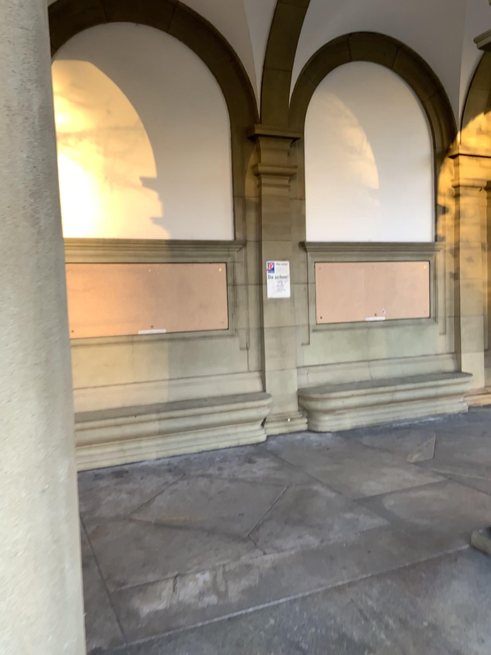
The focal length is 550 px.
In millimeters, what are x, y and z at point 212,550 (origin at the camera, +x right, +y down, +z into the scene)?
(-205, 1463, 3484)

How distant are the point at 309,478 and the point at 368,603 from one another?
1.96m

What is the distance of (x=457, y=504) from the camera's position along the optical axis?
13.4 feet

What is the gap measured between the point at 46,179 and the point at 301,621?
241 centimetres

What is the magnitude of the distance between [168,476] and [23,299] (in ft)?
13.0

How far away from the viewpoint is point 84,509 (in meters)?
4.14

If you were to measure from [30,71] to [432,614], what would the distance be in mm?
2911

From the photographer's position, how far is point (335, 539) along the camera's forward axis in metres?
3.58

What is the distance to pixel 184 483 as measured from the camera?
15.6 ft

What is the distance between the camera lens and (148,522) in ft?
12.9

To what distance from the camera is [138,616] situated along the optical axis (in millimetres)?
2785

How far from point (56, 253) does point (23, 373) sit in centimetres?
31

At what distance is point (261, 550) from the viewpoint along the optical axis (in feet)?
11.4

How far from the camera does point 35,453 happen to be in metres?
1.32

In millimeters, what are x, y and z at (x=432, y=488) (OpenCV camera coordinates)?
(1514, 1357, 4410)

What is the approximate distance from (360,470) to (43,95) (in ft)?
14.3

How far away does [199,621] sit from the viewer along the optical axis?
2732mm

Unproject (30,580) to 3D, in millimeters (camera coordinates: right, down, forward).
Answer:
(-511, 622, 1307)
